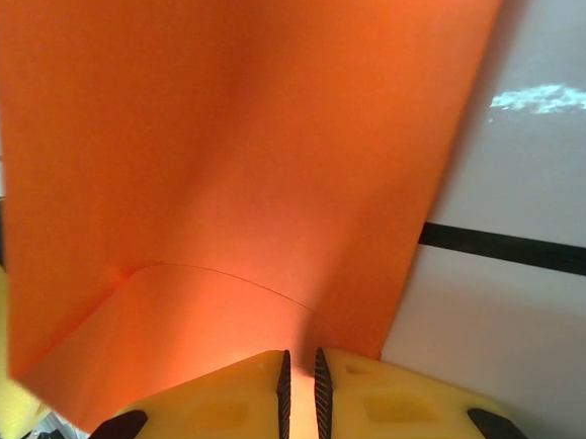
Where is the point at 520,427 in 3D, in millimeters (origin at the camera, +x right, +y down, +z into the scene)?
(38, 34, 65)

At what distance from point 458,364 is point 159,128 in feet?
0.278

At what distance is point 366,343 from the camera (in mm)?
83

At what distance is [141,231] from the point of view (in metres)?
0.117

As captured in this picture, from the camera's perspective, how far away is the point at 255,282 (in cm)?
9.9

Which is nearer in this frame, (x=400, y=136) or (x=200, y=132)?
(x=400, y=136)

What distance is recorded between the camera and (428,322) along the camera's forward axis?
7.1 centimetres

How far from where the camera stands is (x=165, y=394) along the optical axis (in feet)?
0.226

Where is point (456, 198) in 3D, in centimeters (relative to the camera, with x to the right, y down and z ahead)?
(2.5, -0.3, 6.1)

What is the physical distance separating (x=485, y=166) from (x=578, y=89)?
14 mm

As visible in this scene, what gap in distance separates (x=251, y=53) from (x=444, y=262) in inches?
2.07

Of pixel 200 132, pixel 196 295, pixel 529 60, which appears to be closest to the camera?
pixel 529 60

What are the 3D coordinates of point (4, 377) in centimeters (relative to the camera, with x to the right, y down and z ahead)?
(-6.3, 3.4, 8.6)

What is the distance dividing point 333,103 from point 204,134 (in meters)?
0.036

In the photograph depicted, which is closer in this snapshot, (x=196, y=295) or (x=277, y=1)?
(x=277, y=1)

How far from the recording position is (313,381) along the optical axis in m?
0.096

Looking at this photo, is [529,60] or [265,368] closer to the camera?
[529,60]

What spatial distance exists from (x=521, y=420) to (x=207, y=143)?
82 mm

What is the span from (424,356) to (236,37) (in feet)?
0.233

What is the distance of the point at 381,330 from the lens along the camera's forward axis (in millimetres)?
79

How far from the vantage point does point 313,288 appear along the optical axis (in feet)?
0.286

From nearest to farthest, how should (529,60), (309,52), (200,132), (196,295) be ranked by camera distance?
(529,60) → (309,52) → (200,132) → (196,295)

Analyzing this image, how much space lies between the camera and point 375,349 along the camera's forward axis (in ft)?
0.268
